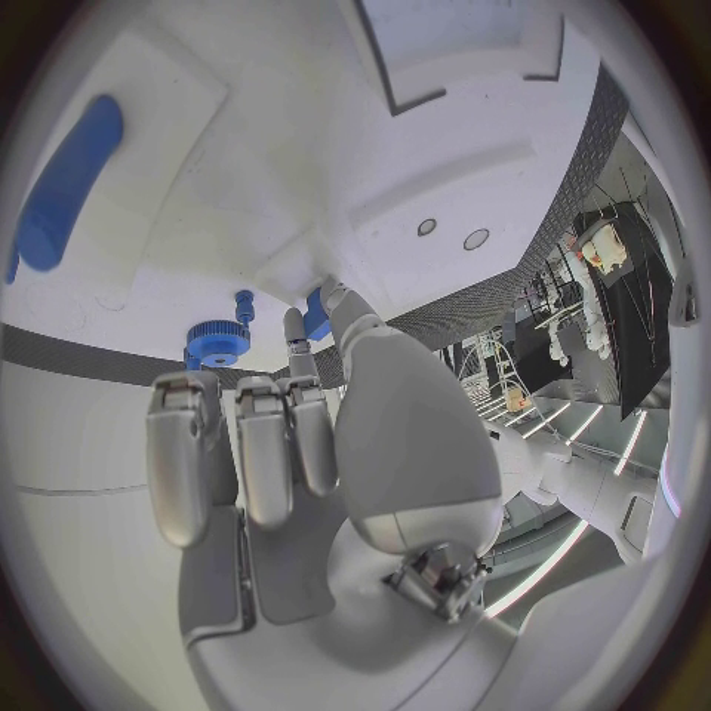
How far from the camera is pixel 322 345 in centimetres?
27.4

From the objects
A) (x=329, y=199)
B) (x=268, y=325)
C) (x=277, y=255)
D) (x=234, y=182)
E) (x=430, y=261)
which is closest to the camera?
(x=234, y=182)

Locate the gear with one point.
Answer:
(219,341)

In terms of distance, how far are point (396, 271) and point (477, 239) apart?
2.67 inches

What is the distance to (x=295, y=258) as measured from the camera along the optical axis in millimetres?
118

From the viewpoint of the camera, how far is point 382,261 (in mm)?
134

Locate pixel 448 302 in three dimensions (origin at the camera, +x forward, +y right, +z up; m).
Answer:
(0.253, 0.137, 0.059)

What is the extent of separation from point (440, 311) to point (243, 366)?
30.1 cm

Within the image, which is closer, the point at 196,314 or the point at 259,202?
the point at 259,202

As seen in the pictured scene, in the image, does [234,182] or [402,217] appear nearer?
[234,182]

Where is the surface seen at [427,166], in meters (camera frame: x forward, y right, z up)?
(0.078, 0.039, 0.075)

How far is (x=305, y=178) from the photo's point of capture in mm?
75

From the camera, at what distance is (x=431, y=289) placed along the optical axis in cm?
19.2

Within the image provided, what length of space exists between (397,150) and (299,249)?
0.231ft

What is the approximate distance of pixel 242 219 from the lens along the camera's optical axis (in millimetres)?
83

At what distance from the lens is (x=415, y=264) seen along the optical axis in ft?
0.474

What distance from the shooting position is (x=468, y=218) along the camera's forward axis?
0.103 metres

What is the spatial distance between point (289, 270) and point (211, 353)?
10.1 cm
